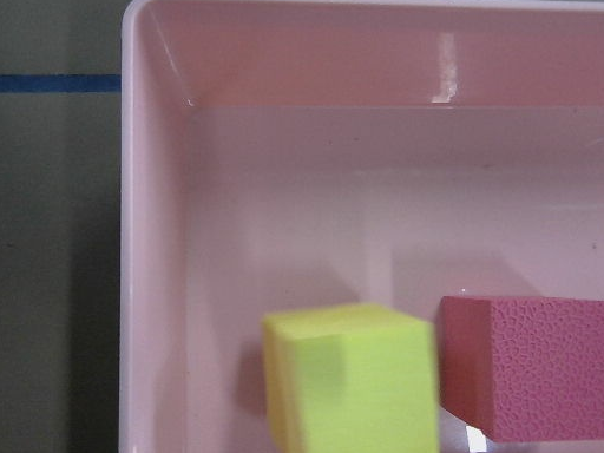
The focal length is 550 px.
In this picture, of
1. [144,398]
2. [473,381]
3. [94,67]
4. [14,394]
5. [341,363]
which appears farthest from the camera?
[94,67]

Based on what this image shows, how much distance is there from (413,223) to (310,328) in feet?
0.320

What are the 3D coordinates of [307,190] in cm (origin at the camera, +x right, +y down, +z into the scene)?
(0.3, -2.0, 30.5)

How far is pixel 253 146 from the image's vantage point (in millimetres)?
305

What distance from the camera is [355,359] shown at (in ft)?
0.764

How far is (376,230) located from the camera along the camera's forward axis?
306mm

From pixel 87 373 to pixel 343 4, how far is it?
0.217 m

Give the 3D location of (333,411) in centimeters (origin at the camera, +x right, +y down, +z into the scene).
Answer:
(1.3, 7.6, 22.8)

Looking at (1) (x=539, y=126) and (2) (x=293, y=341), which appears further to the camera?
(1) (x=539, y=126)

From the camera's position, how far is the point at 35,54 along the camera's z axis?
0.992 ft

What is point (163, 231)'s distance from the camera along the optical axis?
0.795ft

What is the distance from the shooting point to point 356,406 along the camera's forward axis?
230 mm

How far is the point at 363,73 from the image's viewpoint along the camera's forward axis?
0.274 meters

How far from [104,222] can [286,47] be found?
13.4 cm

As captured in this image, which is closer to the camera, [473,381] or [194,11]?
[194,11]

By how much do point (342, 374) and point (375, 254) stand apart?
9.0cm

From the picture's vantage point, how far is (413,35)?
23.9 centimetres

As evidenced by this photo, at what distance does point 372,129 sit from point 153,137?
0.132m

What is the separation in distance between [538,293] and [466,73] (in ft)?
0.429

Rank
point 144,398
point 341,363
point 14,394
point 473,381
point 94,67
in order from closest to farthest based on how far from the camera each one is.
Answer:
1. point 144,398
2. point 341,363
3. point 473,381
4. point 14,394
5. point 94,67

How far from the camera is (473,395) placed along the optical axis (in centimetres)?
25.7

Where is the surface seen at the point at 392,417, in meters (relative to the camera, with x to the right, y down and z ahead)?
(0.038, 0.080, 0.232)

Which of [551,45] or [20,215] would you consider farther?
[20,215]
